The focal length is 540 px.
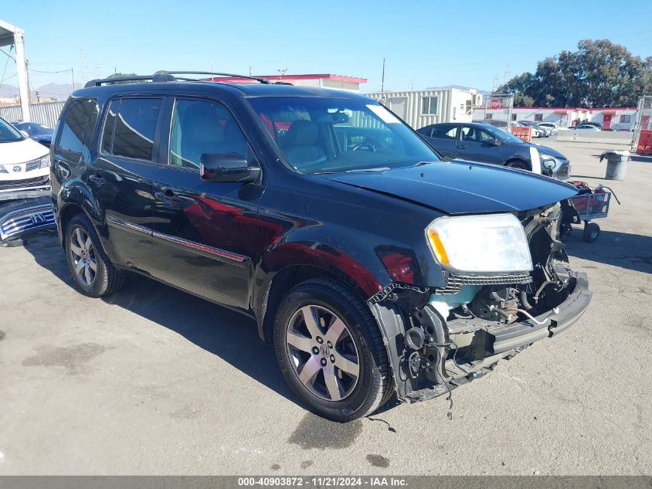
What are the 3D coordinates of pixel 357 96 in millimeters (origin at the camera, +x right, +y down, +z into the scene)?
(263, -1245, 4492)

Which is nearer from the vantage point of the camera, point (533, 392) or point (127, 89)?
point (533, 392)

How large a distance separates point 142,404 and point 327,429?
1205mm

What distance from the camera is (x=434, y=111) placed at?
2375 centimetres

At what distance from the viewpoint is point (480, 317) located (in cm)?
303

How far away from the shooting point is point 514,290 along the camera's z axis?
3.11 m

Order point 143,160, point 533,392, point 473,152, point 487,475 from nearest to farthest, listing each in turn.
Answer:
point 487,475
point 533,392
point 143,160
point 473,152

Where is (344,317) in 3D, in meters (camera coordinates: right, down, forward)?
(0.10, 0.40, 2.94)

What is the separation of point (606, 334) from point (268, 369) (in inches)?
111

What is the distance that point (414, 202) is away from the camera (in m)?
2.83

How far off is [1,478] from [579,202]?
718cm

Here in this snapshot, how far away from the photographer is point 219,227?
358 cm

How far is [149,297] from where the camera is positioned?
5267mm

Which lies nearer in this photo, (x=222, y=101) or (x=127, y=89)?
(x=222, y=101)

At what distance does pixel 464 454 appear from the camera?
115 inches

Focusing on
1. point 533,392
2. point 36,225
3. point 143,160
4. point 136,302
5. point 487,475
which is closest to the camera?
point 487,475

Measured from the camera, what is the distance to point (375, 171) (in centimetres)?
355

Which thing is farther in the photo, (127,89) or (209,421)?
(127,89)

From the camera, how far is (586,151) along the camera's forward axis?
2946 cm

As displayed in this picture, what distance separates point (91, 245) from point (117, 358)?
143 cm

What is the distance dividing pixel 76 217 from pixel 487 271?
396cm

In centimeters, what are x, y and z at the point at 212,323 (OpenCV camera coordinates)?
(-99, 69, 467)

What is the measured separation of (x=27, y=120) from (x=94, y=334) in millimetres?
20885
